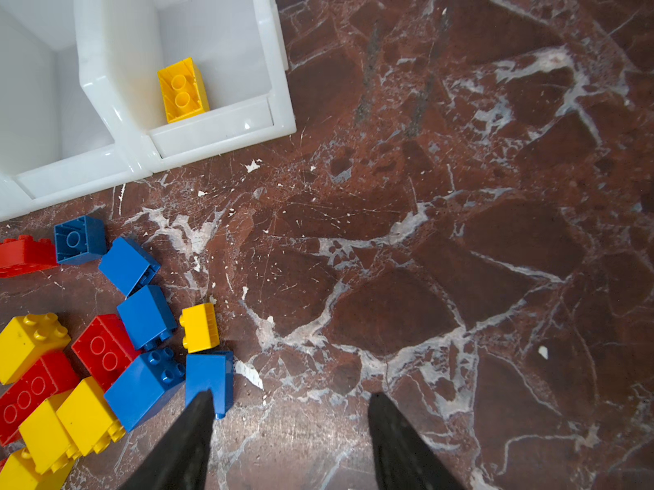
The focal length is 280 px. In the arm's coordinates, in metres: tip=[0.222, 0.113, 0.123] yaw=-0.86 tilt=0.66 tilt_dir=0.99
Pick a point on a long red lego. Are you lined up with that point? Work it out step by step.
Long red lego: pixel (15, 257)
Where the gripper would land if lowered vertically: (316, 344)
Gap right in the image ≈ -0.249 m
Gap up in the image ≈ 0.064 m
Image right, in the arm's axes = (cos(yaw), sin(yaw)) = (cos(-0.86), sin(-0.86)) = (0.652, -0.758)
Image up, in the arm's axes = (-sin(yaw), cos(yaw)) = (0.758, 0.652)
Move = gap right · image right + gap up · image up = -0.249 · (0.652, -0.758) + 0.064 · (0.758, 0.652) = (-0.114, 0.230) m
New position = tip + move = (0.222, 0.113) + (-0.114, 0.230) = (0.108, 0.343) m
Length of the move = √((-0.114)² + 0.230²) = 0.257 m
Lined up (within 0.02 m)? 0.257 ≥ 0.02, so no
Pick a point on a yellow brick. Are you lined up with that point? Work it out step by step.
Yellow brick: pixel (31, 335)
Where the gripper would land if lowered vertically: (316, 344)
Gap right in the image ≈ -0.226 m
Gap up in the image ≈ 0.004 m
Image right, in the arm's axes = (cos(yaw), sin(yaw)) = (cos(-0.86), sin(-0.86)) = (0.652, -0.758)
Image up, in the arm's axes = (-sin(yaw), cos(yaw)) = (0.758, 0.652)
Move = gap right · image right + gap up · image up = -0.226 · (0.652, -0.758) + 0.004 · (0.758, 0.652) = (-0.144, 0.174) m
New position = tip + move = (0.222, 0.113) + (-0.144, 0.174) = (0.078, 0.287) m
Length of the move = √((-0.144)² + 0.174²) = 0.226 m
Lined up (within 0.02 m)? 0.226 ≥ 0.02, so no
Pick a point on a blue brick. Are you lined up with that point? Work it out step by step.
Blue brick: pixel (208, 368)
Where the gripper would land if lowered vertically: (316, 344)
Gap right in the image ≈ -0.078 m
Gap up in the image ≈ -0.016 m
Image right, in the arm's axes = (cos(yaw), sin(yaw)) = (cos(-0.86), sin(-0.86)) = (0.652, -0.758)
Image up, in the arm's axes = (-sin(yaw), cos(yaw)) = (0.758, 0.652)
Move = gap right · image right + gap up · image up = -0.078 · (0.652, -0.758) + (-0.016) · (0.758, 0.652) = (-0.063, 0.049) m
New position = tip + move = (0.222, 0.113) + (-0.063, 0.049) = (0.159, 0.162) m
Length of the move = √((-0.063)² + 0.049²) = 0.080 m
Lined up (within 0.02 m)? 0.080 ≥ 0.02, so no
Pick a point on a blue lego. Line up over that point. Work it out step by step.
Blue lego: pixel (129, 268)
Where the gripper would land if lowered vertically: (316, 344)
Gap right in the image ≈ -0.152 m
Gap up in the image ≈ 0.055 m
Image right, in the arm's axes = (cos(yaw), sin(yaw)) = (cos(-0.86), sin(-0.86)) = (0.652, -0.758)
Image up, in the arm's axes = (-sin(yaw), cos(yaw)) = (0.758, 0.652)
Move = gap right · image right + gap up · image up = -0.152 · (0.652, -0.758) + 0.055 · (0.758, 0.652) = (-0.057, 0.151) m
New position = tip + move = (0.222, 0.113) + (-0.057, 0.151) = (0.165, 0.264) m
Length of the move = √((-0.057)² + 0.151²) = 0.161 m
Lined up already (within 0.02 m)? 0.161 ≥ 0.02, so no
